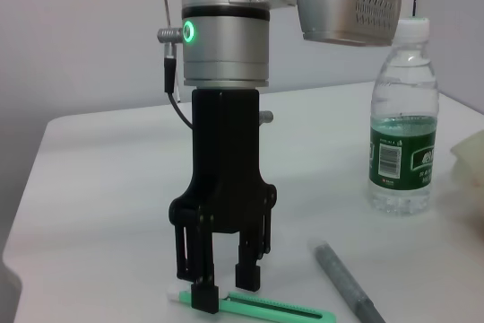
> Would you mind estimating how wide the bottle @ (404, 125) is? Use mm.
59 millimetres
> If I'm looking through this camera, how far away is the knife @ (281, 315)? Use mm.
384 millimetres
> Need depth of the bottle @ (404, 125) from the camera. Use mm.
485 millimetres
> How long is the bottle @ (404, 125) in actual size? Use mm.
180 millimetres
